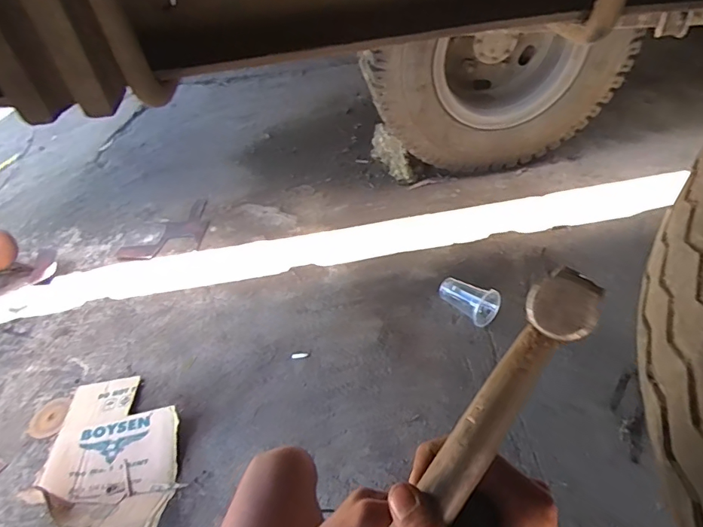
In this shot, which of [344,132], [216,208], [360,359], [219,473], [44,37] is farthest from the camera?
[344,132]

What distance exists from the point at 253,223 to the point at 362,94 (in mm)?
957

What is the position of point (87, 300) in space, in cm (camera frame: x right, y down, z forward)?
(-71.1, 9.8, 125.0)

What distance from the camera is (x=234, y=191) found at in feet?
5.15

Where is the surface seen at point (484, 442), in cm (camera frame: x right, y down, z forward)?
(6.7, 8.9, 23.2)

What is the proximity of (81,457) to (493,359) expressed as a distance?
877 millimetres

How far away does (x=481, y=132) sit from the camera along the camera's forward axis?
4.828ft

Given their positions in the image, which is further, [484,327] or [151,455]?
[484,327]

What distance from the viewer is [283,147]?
1796 mm

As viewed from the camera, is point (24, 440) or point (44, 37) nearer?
point (44, 37)

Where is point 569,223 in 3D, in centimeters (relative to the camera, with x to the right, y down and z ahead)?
(63.8, -11.8, 135.9)

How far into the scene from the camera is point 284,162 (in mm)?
1726

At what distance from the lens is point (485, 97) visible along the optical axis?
5.309 feet

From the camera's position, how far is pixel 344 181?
1604mm

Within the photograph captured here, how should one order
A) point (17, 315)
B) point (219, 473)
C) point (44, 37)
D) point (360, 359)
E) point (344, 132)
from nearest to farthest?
point (44, 37)
point (219, 473)
point (360, 359)
point (17, 315)
point (344, 132)

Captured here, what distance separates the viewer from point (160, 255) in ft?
4.45

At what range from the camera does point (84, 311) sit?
1205 millimetres

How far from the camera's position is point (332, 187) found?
1.59 metres

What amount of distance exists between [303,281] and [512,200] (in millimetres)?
713

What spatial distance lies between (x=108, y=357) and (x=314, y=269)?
556 mm

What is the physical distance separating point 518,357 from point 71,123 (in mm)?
2254

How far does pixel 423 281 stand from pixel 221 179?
830 mm
